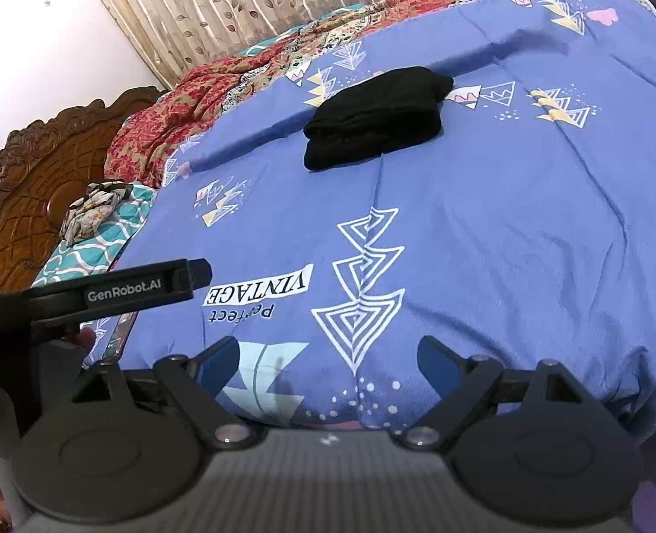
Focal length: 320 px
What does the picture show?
A gripper faces a folded black cloth lying on a blue patterned bedsheet.
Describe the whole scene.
A black two-jawed gripper is held over a bed covered with a blue patterned sheet, on which a folded black cloth lies. Behind it are a carved wooden headboard, red patterned fabric and a patterned curtain beside a pale wall.
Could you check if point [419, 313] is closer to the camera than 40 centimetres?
yes
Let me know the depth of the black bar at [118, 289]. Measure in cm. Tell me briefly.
Around 11.0 centimetres.
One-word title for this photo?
Bedroom
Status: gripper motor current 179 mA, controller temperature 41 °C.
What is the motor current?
179 mA
